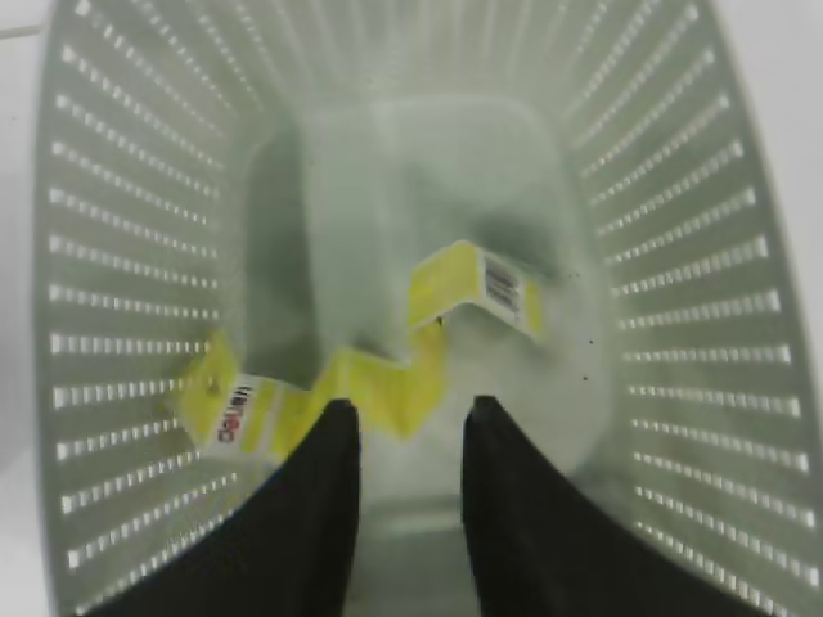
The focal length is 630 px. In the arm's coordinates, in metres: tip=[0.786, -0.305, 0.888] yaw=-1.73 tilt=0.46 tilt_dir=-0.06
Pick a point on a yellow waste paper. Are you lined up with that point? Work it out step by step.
Yellow waste paper: at (374, 384)
Going straight down, the gripper lands at: (416, 370)
Error right in the image: about -0.014 m
Error up in the image: about -0.004 m
Image right, in the arm's axes = (cos(yaw), sin(yaw)) = (cos(-1.73), sin(-1.73)) = (-0.159, -0.987)
Image up, in the arm's axes = (-sin(yaw), cos(yaw)) = (0.987, -0.159)
Move = error right * image right + error up * image up = -0.014 * (-0.159, -0.987) + (-0.004) * (0.987, -0.159) = (-0.002, 0.014) m
Target = tip + move = (0.786, -0.305) + (-0.002, 0.014) = (0.784, -0.291) m
Distance to move = sqrt((-0.002)^2 + 0.014^2) = 0.014 m
Lined up (within 0.02 m)? 0.014 < 0.02, so yes
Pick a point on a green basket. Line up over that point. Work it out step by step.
Green basket: at (129, 259)
Going straight down, the gripper lands at: (416, 370)
Error right in the image: about -0.080 m
Error up in the image: about 0.035 m
Image right, in the arm's axes = (cos(yaw), sin(yaw)) = (cos(-1.73), sin(-1.73)) = (-0.159, -0.987)
Image up, in the arm's axes = (-sin(yaw), cos(yaw)) = (0.987, -0.159)
Move = error right * image right + error up * image up = -0.080 * (-0.159, -0.987) + 0.035 * (0.987, -0.159) = (0.047, 0.073) m
Target = tip + move = (0.786, -0.305) + (0.047, 0.073) = (0.833, -0.232) m
Distance to move = sqrt(0.047^2 + 0.073^2) = 0.087 m
Lined up already (within 0.02 m)? 0.087 >= 0.02, so no
